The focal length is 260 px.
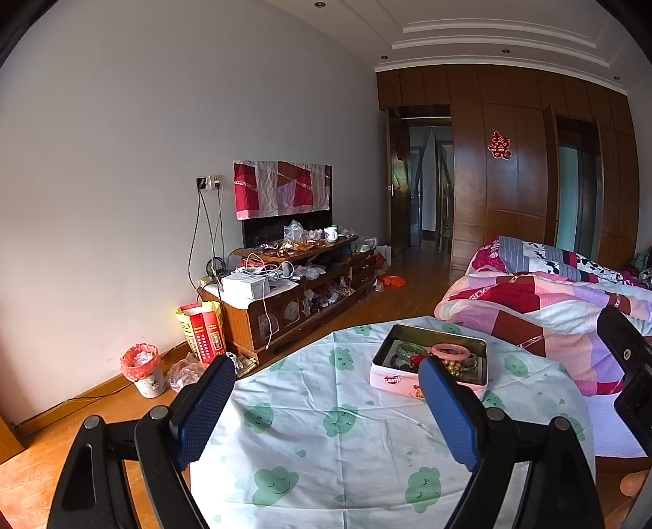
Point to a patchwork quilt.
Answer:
(559, 304)

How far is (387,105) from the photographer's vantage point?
300.8 cm

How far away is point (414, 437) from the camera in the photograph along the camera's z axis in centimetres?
28.6

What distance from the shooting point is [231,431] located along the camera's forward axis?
28.3cm

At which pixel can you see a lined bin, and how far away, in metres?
(145, 370), 0.968 metres

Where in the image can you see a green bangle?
[405,348]

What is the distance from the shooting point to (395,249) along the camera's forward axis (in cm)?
350.7

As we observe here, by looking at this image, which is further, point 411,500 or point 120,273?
point 120,273

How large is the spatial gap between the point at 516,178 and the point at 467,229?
35.82 inches

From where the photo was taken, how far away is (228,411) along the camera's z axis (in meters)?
0.327

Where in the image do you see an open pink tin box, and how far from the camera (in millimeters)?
(402, 383), 371 millimeters

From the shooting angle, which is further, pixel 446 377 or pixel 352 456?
pixel 352 456

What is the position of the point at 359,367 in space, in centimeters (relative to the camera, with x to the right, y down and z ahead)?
(6.1, 18.6, 45.0)

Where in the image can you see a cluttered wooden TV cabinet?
(297, 291)

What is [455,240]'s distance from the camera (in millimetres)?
2969

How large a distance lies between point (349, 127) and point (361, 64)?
112.2 centimetres

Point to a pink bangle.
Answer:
[450,351]

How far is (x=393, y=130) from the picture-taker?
3.157 meters

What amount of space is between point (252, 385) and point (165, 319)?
121.9cm

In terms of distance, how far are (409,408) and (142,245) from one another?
141.7 centimetres

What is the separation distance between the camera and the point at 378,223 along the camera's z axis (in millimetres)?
3193

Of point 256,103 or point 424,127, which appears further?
point 424,127

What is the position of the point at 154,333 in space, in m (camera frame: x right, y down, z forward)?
(-0.984, 0.376, 1.244)
